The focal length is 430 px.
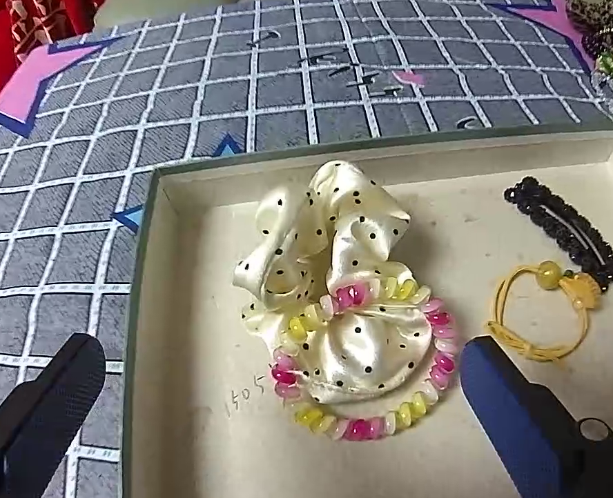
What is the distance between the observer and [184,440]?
0.522ft

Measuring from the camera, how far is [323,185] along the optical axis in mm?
181

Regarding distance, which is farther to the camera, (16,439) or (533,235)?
(533,235)

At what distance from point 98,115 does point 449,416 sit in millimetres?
309

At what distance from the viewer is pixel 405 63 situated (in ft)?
0.99

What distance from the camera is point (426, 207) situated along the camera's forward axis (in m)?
0.22

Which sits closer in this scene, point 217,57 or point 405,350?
point 405,350

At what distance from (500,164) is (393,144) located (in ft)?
0.23

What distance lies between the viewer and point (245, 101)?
0.932 feet

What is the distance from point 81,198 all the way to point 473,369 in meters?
0.24

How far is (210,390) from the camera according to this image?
17.2cm

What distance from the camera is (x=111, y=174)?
0.25m

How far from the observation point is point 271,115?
0.28m

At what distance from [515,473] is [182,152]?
0.25 m

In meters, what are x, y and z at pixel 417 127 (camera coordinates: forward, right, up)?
(0.261, 0.073, 0.077)

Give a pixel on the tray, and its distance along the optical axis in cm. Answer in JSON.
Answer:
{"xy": [539, 149], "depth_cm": 22.0}

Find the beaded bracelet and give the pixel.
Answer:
(362, 361)

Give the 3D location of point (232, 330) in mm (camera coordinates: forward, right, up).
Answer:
(188, -33, -37)

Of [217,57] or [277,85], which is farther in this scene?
[217,57]
